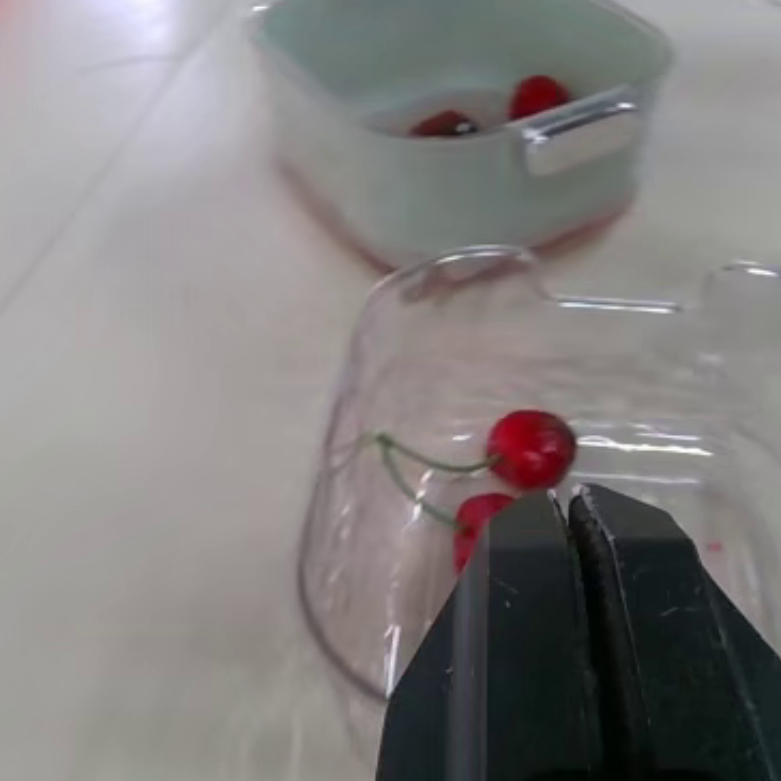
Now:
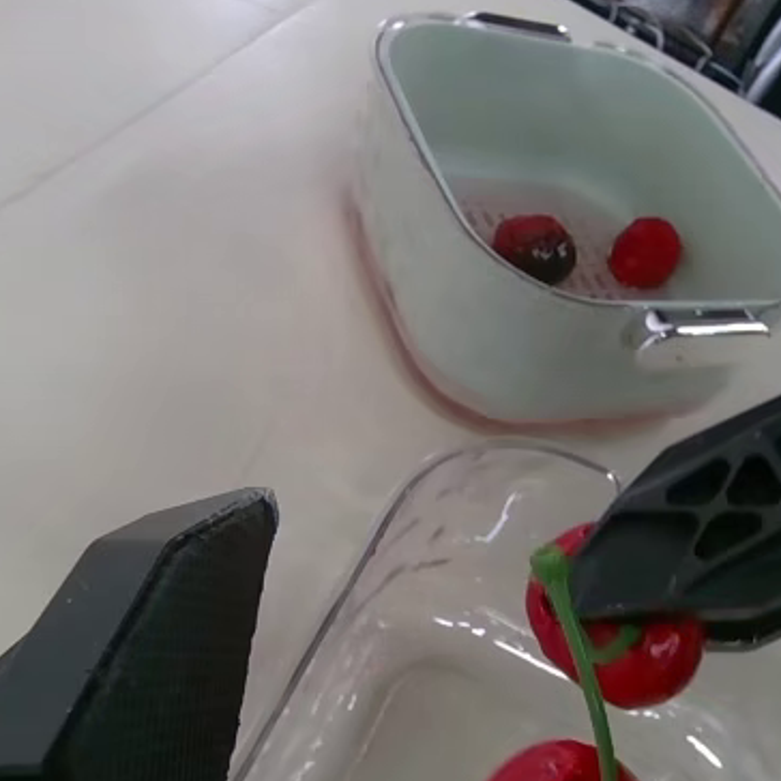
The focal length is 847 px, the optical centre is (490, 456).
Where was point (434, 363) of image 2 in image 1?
[387, 245]
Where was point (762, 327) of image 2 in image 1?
[627, 105]
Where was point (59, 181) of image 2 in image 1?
[66, 239]
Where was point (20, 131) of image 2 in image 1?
[25, 217]
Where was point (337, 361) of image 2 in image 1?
[319, 279]
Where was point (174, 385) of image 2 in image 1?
[203, 337]
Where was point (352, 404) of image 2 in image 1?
[341, 303]
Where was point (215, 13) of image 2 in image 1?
[133, 78]
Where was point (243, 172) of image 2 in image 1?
[198, 180]
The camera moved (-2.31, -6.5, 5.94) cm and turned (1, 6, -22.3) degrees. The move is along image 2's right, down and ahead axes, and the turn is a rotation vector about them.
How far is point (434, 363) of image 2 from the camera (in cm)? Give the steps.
Match in image 1: (387, 245)
Lens distortion: small
Without the rotation = (387, 245) rotated by (-1, -6, 22.3) degrees = (385, 217)
Shift in y = 217 - 363 = -146 px
Pixels from centre = 217 - 456 = -239 px
Depth = (focal length * move down - pixels from centre * move ahead) / shift = (847 * (-6.5) - (-239) * 5.94) / (-146) = (-5505.5 - (-1419.66)) / (-146) = -4085.84 / (-146) = 28.0 cm
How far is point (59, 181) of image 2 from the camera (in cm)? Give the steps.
Match in image 1: (66, 239)
Lens distortion: small
Without the rotation = (66, 239) rotated by (-1, -6, 22.3) degrees = (74, 74)
Shift in y = 74 - 181 = -107 px
Pixels from centre = 74 - 456 = -382 px
Depth = (focal length * move down - pixels from centre * move ahead) / shift = (847 * (-6.5) - (-382) * 5.94) / (-107) = (-5505.5 - (-2269.08)) / (-107) = -3236.42 / (-107) = 30.2 cm
